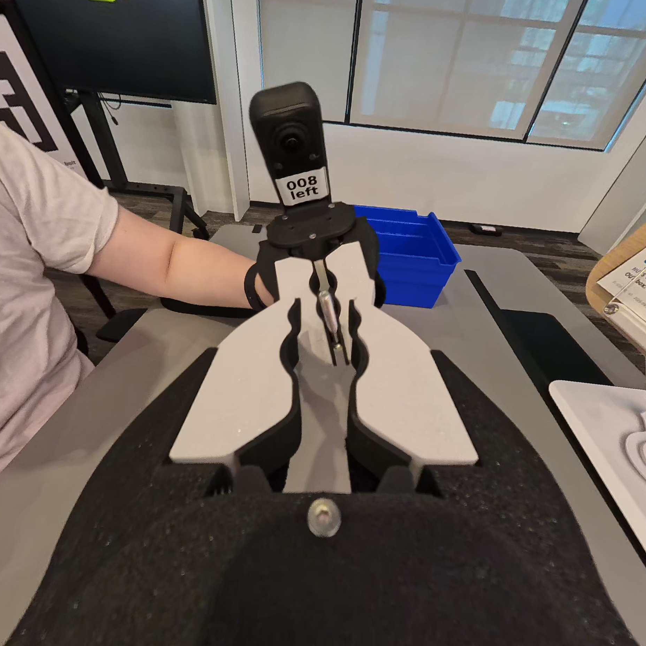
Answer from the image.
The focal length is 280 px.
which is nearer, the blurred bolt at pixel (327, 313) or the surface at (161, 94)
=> The blurred bolt at pixel (327, 313), it seems.
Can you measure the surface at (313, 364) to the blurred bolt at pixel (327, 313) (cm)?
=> About 24.6 centimetres.
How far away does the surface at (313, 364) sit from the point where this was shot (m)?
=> Its depth is about 0.384 metres.
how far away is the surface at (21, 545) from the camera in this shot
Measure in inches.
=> Somewhere near 8.9 inches.
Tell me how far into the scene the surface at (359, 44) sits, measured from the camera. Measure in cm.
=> 210.3 centimetres from the camera.
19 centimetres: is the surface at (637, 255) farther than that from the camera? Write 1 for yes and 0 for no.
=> 1
